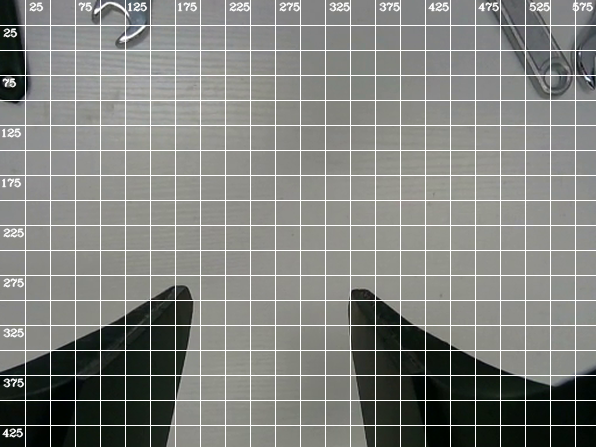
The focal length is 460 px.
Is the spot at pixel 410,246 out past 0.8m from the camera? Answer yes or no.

no

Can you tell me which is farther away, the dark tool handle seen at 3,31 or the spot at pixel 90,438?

That's the dark tool handle seen at 3,31.

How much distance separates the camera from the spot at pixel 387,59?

0.320m.

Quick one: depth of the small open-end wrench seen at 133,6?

Depth: 0.298m.

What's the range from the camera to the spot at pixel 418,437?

It's about 0.075m away.

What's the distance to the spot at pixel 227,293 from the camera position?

Around 0.313m.

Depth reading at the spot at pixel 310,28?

0.313m.

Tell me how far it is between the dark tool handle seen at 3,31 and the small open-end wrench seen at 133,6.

About 0.082m.

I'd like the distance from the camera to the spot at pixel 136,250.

Maybe 0.305m.

